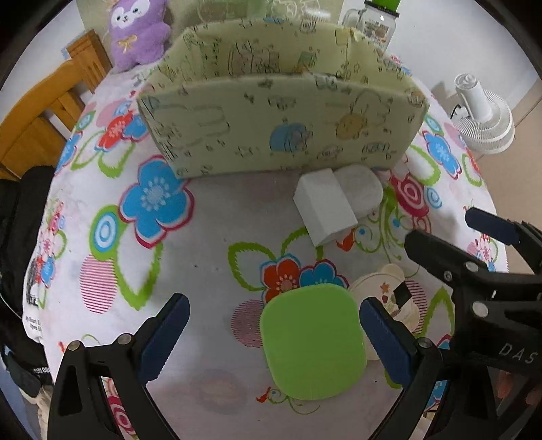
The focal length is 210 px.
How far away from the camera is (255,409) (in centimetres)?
12.5

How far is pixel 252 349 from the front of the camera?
14.0 centimetres

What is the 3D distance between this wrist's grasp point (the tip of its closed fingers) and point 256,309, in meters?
0.03

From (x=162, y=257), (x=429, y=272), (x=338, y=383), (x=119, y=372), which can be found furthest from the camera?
(x=162, y=257)

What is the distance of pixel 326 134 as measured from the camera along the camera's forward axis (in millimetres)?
127

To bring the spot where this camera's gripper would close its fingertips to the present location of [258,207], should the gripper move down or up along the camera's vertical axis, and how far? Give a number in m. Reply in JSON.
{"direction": "up", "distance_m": 0.058}

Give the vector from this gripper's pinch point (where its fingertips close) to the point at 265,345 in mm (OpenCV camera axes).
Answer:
(-6, 43, 4)

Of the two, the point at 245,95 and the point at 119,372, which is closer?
the point at 119,372

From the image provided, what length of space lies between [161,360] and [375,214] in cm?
19.3

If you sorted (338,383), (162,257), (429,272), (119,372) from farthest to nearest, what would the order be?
(162,257) > (338,383) > (429,272) > (119,372)

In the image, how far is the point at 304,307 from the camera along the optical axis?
0.14 meters

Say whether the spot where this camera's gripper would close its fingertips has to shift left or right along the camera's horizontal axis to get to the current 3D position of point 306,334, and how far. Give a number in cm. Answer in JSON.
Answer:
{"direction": "right", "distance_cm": 2.3}

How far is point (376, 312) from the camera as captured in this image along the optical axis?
0.09m

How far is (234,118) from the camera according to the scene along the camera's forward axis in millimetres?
108

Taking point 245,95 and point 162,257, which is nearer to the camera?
point 245,95

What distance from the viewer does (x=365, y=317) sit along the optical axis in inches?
3.91

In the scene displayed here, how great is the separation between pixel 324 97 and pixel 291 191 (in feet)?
0.29

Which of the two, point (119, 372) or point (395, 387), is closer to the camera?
point (119, 372)

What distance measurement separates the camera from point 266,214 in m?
0.17

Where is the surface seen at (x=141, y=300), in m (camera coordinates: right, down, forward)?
(-0.110, 0.053, 0.143)

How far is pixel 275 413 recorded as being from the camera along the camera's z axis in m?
0.12

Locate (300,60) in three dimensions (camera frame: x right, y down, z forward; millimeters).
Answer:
(32, -206, 177)

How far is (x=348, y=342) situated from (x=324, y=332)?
0.02m

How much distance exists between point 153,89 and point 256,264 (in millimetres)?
145

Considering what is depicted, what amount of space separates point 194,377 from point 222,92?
19.7 centimetres

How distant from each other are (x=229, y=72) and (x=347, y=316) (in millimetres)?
276

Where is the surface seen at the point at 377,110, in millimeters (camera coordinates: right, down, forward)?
(66, -80, 101)
